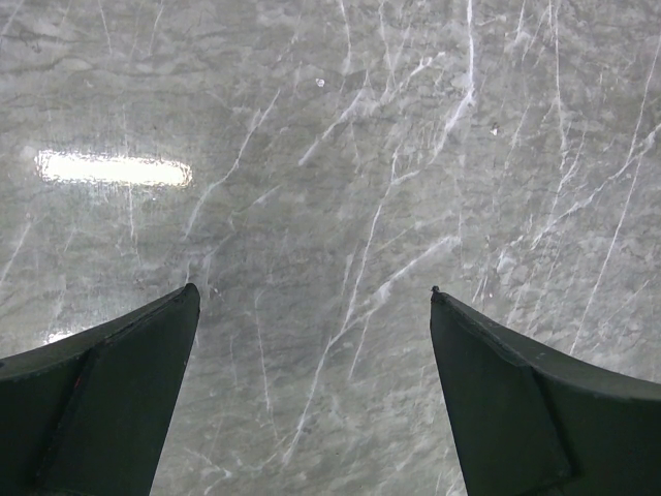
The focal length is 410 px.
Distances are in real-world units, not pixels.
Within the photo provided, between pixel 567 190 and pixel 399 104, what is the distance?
218 millimetres

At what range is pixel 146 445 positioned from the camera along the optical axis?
10.9 centimetres

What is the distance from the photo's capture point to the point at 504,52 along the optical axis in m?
0.38

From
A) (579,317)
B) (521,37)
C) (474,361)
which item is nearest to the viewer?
(474,361)

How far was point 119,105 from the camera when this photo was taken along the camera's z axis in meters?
0.27

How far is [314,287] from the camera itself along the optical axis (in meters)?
0.33

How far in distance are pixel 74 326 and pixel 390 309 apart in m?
0.24

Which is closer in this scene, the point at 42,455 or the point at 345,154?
the point at 42,455

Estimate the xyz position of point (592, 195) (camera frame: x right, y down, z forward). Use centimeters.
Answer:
(28.9, -6.0, 43.9)

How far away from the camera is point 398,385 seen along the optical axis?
0.37m

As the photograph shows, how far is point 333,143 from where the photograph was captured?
0.33 m

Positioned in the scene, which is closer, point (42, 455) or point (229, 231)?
point (42, 455)

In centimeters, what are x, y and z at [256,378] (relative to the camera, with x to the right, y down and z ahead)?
(-5.7, 10.2, 32.0)

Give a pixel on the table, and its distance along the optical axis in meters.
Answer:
[114,168], 0.270 meters

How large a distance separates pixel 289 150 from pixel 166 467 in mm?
258

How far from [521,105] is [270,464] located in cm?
40.0

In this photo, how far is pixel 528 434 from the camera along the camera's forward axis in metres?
0.08

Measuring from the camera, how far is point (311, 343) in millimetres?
334
